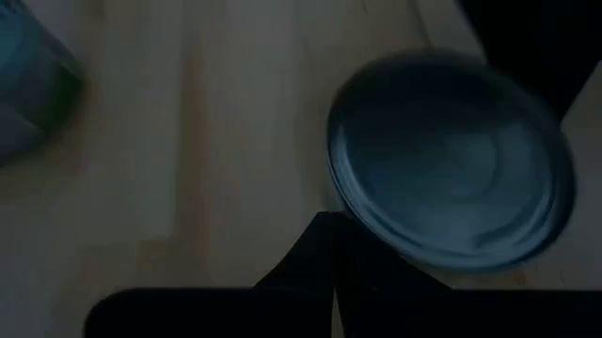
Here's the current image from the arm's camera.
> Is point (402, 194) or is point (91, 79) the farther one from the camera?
Point (91, 79)
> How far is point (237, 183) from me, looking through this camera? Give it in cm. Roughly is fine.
14 cm
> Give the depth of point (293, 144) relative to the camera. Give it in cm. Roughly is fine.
14 cm
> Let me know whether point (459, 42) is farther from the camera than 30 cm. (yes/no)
No
